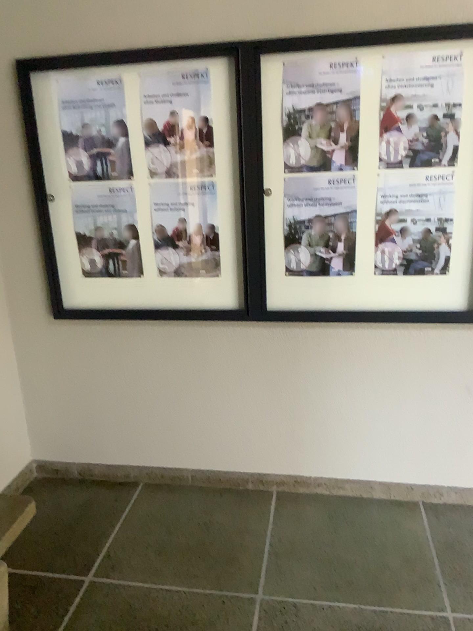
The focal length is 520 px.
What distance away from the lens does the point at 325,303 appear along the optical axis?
2311mm

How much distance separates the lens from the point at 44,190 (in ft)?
7.73

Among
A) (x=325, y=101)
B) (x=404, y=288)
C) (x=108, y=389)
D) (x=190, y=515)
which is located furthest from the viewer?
(x=108, y=389)

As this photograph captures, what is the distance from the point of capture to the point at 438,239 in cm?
214

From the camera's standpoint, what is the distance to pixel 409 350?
7.57 ft

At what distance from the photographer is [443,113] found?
79.0 inches

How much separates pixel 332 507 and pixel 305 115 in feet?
5.66

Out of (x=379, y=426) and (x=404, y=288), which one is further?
(x=379, y=426)

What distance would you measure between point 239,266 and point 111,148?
751 millimetres

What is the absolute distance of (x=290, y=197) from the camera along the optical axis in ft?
7.21

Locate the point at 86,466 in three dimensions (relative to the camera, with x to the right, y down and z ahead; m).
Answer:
(-0.78, 0.83, 2.75)

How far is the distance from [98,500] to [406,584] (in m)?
1.43

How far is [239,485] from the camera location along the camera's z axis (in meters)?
2.59

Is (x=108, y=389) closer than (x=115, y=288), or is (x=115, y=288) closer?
(x=115, y=288)

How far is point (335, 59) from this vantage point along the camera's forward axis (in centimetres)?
202

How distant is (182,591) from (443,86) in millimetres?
2143

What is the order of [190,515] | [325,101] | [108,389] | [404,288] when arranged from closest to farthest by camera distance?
[325,101], [404,288], [190,515], [108,389]

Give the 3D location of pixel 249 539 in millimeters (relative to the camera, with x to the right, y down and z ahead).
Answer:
(57, 985, 2236)

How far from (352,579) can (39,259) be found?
1.94 metres

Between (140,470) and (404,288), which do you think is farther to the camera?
(140,470)

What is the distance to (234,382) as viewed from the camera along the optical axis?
249 centimetres

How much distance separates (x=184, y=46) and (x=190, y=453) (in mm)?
1858

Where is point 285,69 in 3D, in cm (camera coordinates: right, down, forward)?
(20, -94, 206)
